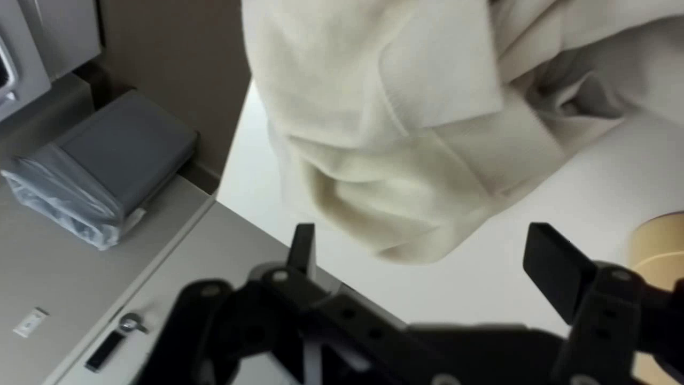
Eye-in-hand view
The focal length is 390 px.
Q: What's the camera depth reading for the gray clothes at (x=385, y=107), in cm?
A: Approx. 21 cm
Q: Relative to the camera, is the point at (x=424, y=368) farther off than the point at (x=86, y=357)?
A: No
Q: Looking at this photo, what's the depth of the point at (x=33, y=262), in cm?
A: Approx. 198 cm
Q: Measure the straight-line distance from the gray clothes at (x=385, y=107) to the point at (x=86, y=357). (Unit: cm)
A: Approx. 222 cm
